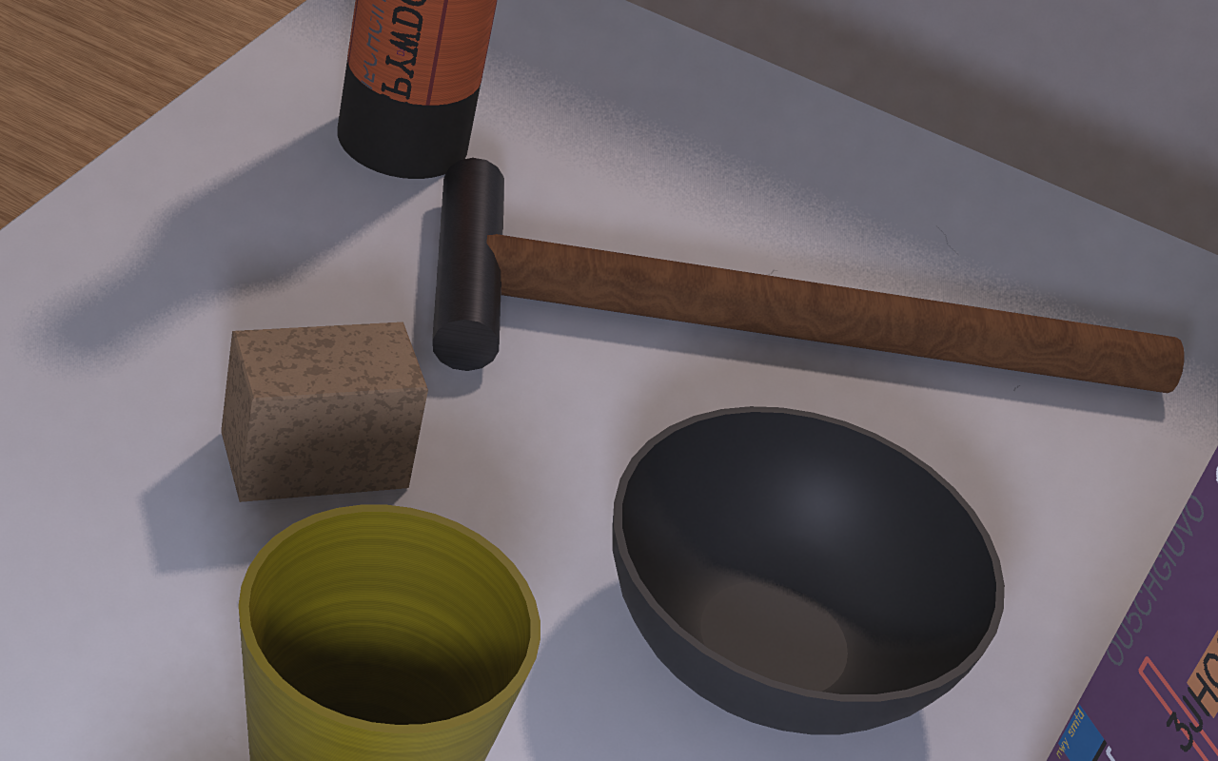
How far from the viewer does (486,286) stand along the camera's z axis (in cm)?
83.9

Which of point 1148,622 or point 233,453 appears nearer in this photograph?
point 1148,622

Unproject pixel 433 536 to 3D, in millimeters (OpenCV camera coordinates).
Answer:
(-54, 48, 636)

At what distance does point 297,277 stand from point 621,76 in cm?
23.8

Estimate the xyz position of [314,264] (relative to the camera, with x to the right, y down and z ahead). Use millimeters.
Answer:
(-123, -48, 867)

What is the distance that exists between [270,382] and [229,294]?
0.397 ft

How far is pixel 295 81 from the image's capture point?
0.963 m

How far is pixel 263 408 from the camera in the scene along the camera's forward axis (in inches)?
28.64

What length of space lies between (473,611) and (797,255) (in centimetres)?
35.1

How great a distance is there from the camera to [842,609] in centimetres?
77.2

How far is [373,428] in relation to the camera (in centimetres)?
75.1

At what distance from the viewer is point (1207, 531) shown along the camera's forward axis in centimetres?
57.6

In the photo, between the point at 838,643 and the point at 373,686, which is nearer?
the point at 373,686

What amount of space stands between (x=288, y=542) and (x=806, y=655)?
0.220 m

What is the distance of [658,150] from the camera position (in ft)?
3.220

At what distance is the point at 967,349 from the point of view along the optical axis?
89.0 centimetres
